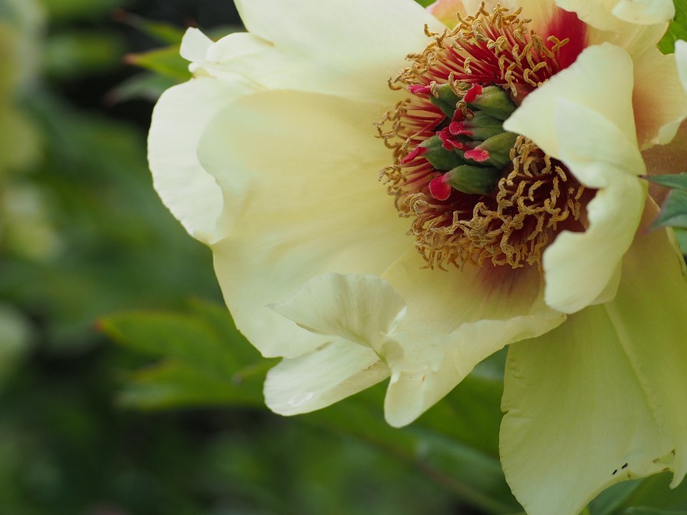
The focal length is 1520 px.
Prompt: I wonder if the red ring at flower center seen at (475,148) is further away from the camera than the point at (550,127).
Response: Yes

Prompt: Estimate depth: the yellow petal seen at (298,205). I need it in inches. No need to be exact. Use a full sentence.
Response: The z-distance from the camera to the yellow petal seen at (298,205) is 12 inches.

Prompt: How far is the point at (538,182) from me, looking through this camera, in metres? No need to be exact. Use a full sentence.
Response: The z-distance from the camera to the point at (538,182) is 0.29 metres.

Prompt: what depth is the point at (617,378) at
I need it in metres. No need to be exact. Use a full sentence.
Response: In camera coordinates, the point at (617,378) has a depth of 0.27 metres.

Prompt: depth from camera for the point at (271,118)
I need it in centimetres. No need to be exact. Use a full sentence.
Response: The depth of the point at (271,118) is 30 centimetres.

